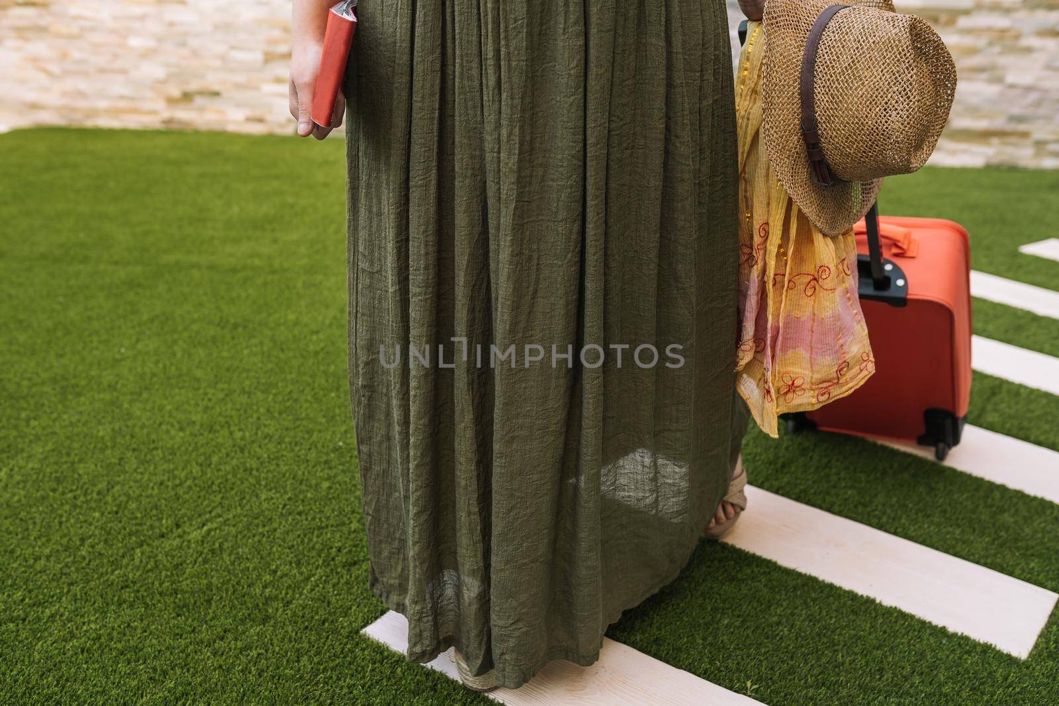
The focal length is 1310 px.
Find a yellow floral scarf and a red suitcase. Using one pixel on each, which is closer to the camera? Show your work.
Yellow floral scarf: at (790, 282), depth ≈ 214.6 cm
Red suitcase: at (911, 335), depth ≈ 251.6 cm
Comparison: 214.6 < 251.6
Closer to the camera: yellow floral scarf
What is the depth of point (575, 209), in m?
1.903
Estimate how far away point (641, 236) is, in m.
1.984
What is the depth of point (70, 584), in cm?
233.4
